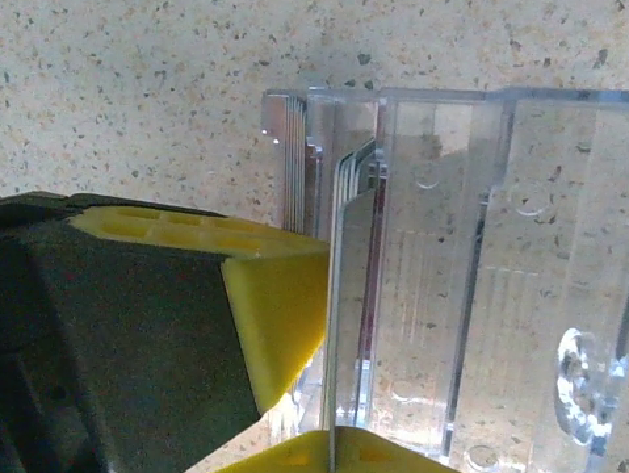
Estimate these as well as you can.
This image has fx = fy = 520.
The distance from the camera to pixel column 303, row 122 is 0.188 m.
Of the two, pixel column 19, row 281 and pixel column 456, row 293, the farther is pixel column 456, row 293.
The depth of pixel column 357, row 137 is 0.187 m.
The distance of pixel column 527, row 334 from pixel column 19, row 281 is about 0.152 m.
Looking at pixel column 149, row 334 and pixel column 527, row 334, what sits nearer the lens is pixel column 149, row 334.
